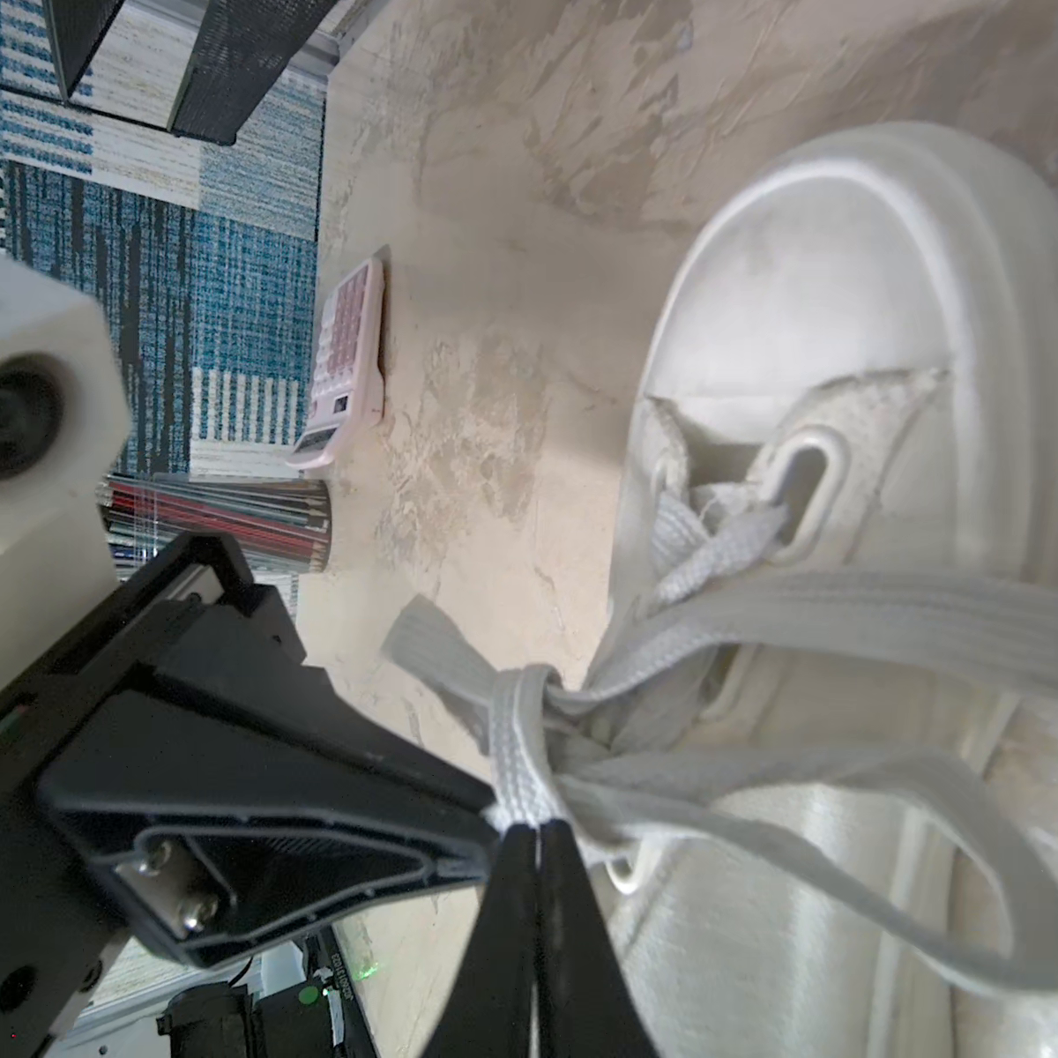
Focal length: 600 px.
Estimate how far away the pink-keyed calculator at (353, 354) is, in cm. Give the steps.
Real span ~ 14.0 cm
Edge pixels: (328, 462), (377, 258)
Apparent span = sqrt((377 - 328)**2 + (462 - 258)**2) = 210 px
Distance from the camera = focal length * real span / apparent span = 600 * 14.0 / 210 = 40.0 cm
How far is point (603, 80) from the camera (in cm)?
23.3
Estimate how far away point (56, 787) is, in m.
0.101
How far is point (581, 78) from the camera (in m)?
0.245
